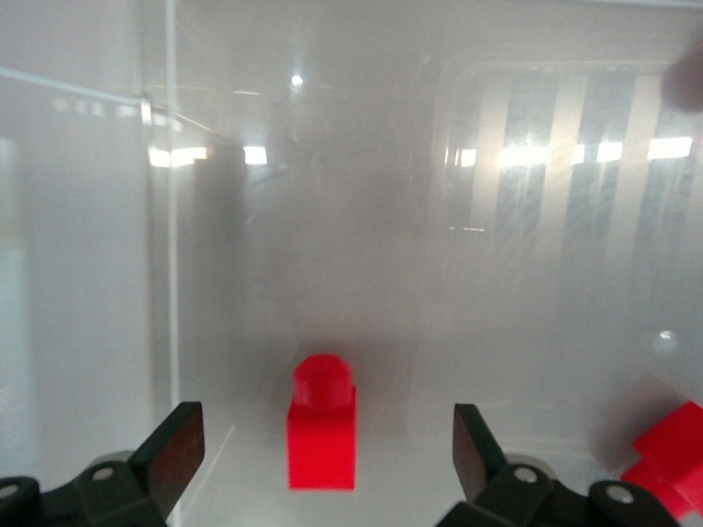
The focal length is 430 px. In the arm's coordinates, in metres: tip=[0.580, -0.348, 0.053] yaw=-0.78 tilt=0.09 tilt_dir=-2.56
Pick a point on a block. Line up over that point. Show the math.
Block: pixel (322, 424)
Going straight down, the gripper lands at: (333, 394)
Error right in the image ~ -0.004 m
Error up in the image ~ -0.010 m
Image right, in the arm's axes = (cos(yaw), sin(yaw)) = (cos(-0.78), sin(-0.78)) = (0.711, -0.703)
Image up, in the arm's axes = (-sin(yaw), cos(yaw)) = (0.703, 0.711)
Move = error right * image right + error up * image up = -0.004 * (0.711, -0.703) + (-0.010) * (0.703, 0.711) = (-0.010, -0.004) m
New position = tip + move = (0.580, -0.348) + (-0.010, -0.004) = (0.570, -0.352) m
Length of the move = sqrt((-0.010)**2 + (-0.004)**2) = 0.011 m
Already lined up (within 0.02 m)? 0.011 < 0.02, so yes
